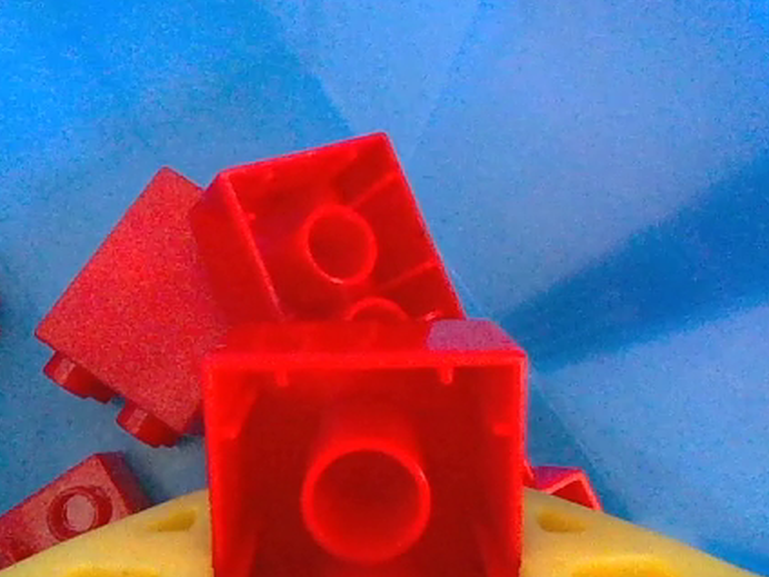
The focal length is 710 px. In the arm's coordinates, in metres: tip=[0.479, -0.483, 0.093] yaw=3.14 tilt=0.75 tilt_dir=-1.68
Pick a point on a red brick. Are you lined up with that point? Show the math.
Red brick: pixel (365, 510)
Where the gripper would land if lowered vertically: (361, 532)
Offset right in the picture ≈ -0.002 m
Offset up in the picture ≈ 0.004 m
Picture right, in the arm's axes = (cos(yaw), sin(yaw)) = (cos(3.14), sin(3.14)) = (-1.000, 0.002)
Picture up, in the arm's axes = (-sin(yaw), cos(yaw)) = (-0.002, -1.000)
Move = offset right × picture right + offset up × picture up = -0.002 × (-1.000, 0.002) + 0.004 × (-0.002, -1.000) = (0.002, -0.004) m
Target = tip + move = (0.479, -0.483) + (0.002, -0.004) = (0.481, -0.487) m
Distance to move = √(0.002² + (-0.004)²) = 0.004 m
Lined up (within 0.02 m)? 0.004 < 0.02, so yes
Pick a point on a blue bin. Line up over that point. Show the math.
Blue bin: pixel (633, 102)
Where the gripper would land if lowered vertically: (361, 532)
Offset right in the picture ≈ 0.030 m
Offset up in the picture ≈ 0.049 m
Picture right, in the arm's axes = (cos(yaw), sin(yaw)) = (cos(3.14), sin(3.14)) = (-1.000, 0.002)
Picture up, in the arm's axes = (-sin(yaw), cos(yaw)) = (-0.002, -1.000)
Move = offset right × picture right + offset up × picture up = 0.030 × (-1.000, 0.002) + 0.049 × (-0.002, -1.000) = (-0.030, -0.049) m
Target = tip + move = (0.479, -0.483) + (-0.030, -0.049) = (0.449, -0.532) m
Distance to move = √((-0.030)² + (-0.049)²) = 0.057 m
Lined up already (within 0.02 m)? 0.057 ≥ 0.02, so no
